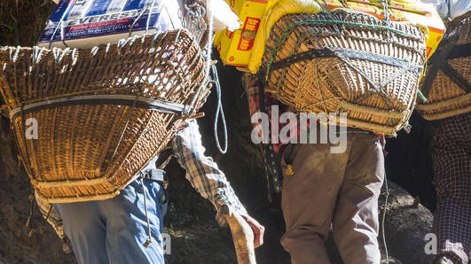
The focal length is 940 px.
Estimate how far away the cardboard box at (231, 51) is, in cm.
516.8
